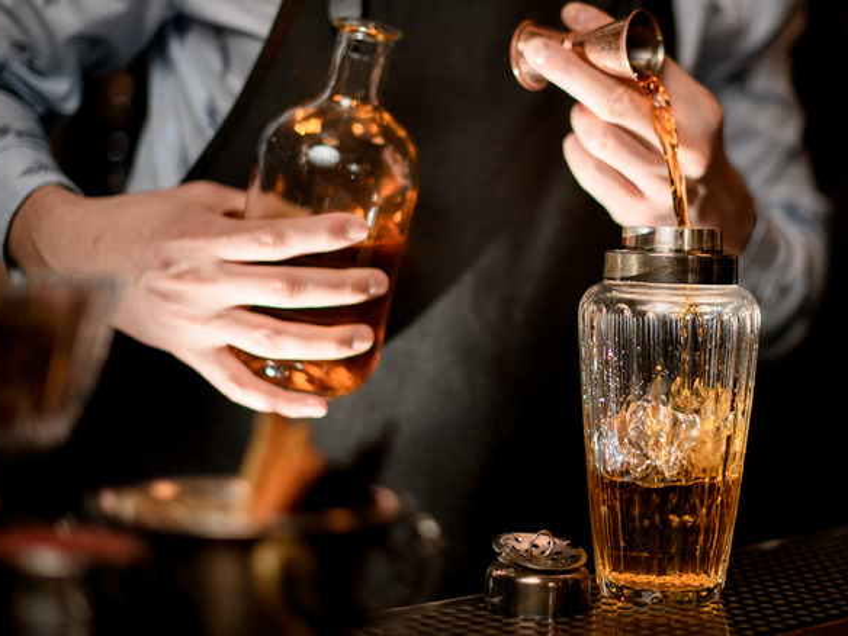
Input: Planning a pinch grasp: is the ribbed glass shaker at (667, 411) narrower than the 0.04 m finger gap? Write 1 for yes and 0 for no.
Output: 0
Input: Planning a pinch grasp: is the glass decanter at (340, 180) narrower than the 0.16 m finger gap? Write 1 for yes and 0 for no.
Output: 1
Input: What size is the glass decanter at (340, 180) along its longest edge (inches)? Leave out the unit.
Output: 8.6
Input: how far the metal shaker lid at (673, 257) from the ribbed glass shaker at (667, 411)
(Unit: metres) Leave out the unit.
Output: 0.079
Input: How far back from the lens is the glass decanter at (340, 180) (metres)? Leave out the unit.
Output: 0.965
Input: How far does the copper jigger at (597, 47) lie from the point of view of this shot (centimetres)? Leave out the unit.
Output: 96.6
